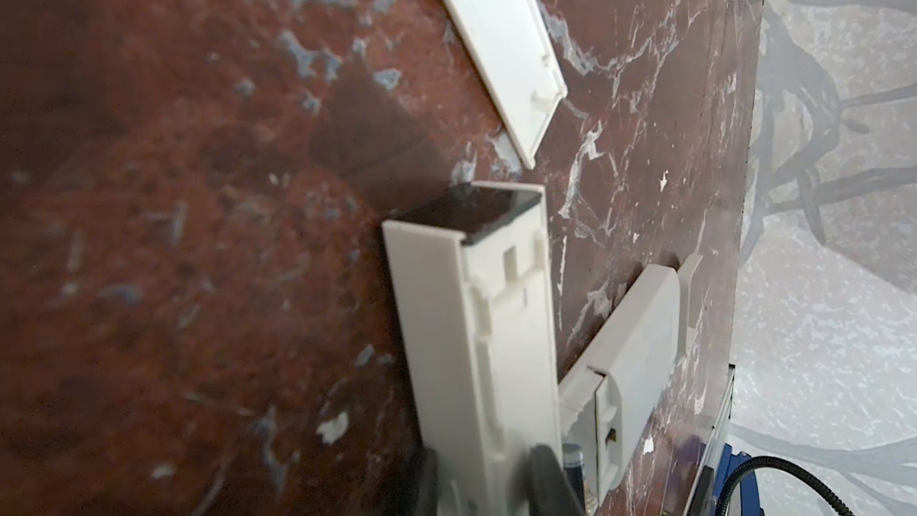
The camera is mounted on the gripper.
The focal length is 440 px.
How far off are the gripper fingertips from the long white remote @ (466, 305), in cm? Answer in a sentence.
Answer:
Measured from the fingertips, the long white remote @ (466, 305) is 4.1 cm away.
